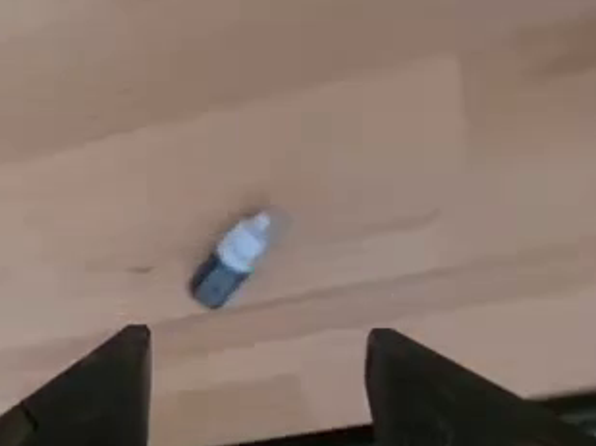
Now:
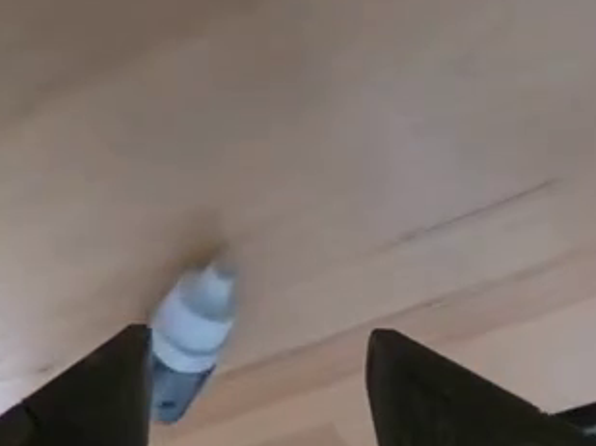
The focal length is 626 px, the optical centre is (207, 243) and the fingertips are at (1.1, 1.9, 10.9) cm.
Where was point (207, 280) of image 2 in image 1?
[259, 220]
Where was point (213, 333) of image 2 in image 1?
[257, 246]
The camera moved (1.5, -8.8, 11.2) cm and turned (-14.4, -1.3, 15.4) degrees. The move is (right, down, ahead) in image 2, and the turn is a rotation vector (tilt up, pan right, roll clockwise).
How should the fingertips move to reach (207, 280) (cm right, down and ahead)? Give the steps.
Match in image 1: (259, 220)
Lens distortion: small
With the camera's turn undone = (259, 220) rotated by (14.4, 1.3, -15.4) degrees = (246, 43)
Shift in y = 43 - 280 = -237 px
Pixels from centre = 43 - 243 = -200 px
Depth = (focal length * move down - pixels from centre * move ahead) / shift = (626 * (-8.8) - (-200) * 11.2) / (-237) = (-5508.8 - (-2240)) / (-237) = -3268.8 / (-237) = 13.8 cm
Right of the camera = (x - centre x) * depth / focal length = (207 - 207) * 13.8 / 626 = 0.0 cm
Down from the camera = (y - centre y) * depth / focal length = (280 - 243) * 13.8 / 626 = 0.8 cm
Offset = (right, down, depth) - fingertips = (0.0, 0.8, 13.8) - (1.1, 1.9, 10.9) = (-1.1, -1.1, 2.9) cm
If I closed now, would that point be between the fingertips? no
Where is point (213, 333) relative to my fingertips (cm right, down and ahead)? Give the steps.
Match in image 1: (257, 246)
Lens distortion: small
With the camera's turn undone = (257, 246) rotated by (14.4, 1.3, -15.4) degrees = (250, 71)
Shift in y = 71 - 333 = -262 px
Pixels from centre = 71 - 243 = -172 px
Depth = (focal length * move down - pixels from centre * move ahead) / shift = (626 * (-8.8) - (-172) * 11.2) / (-262) = (-5508.8 - (-1926.4)) / (-262) = -3582.4 / (-262) = 13.7 cm
Right of the camera = (x - centre x) * depth / focal length = (213 - 207) * 13.7 / 626 = 0.1 cm
Down from the camera = (y - centre y) * depth / focal length = (333 - 243) * 13.7 / 626 = 2.0 cm
Offset = (right, down, depth) - fingertips = (0.1, 2.0, 13.7) - (1.1, 1.9, 10.9) = (-1.0, 0.1, 2.8) cm
If I closed now, would that point be between the fingertips? no
